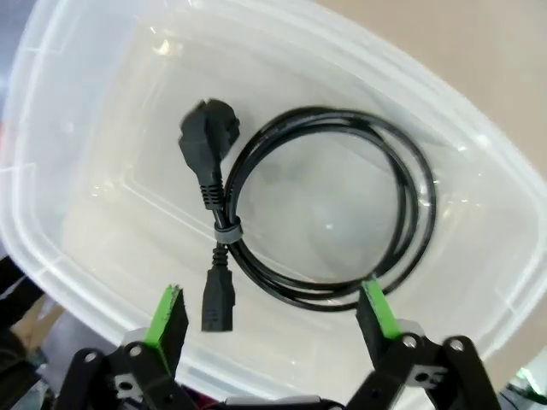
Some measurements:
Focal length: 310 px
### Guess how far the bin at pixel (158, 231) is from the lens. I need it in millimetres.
258 millimetres

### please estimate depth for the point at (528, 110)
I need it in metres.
0.195 metres

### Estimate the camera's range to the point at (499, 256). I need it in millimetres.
238 millimetres

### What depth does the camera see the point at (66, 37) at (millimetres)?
136 millimetres

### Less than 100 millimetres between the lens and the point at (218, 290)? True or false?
False

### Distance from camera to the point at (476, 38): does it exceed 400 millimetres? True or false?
False

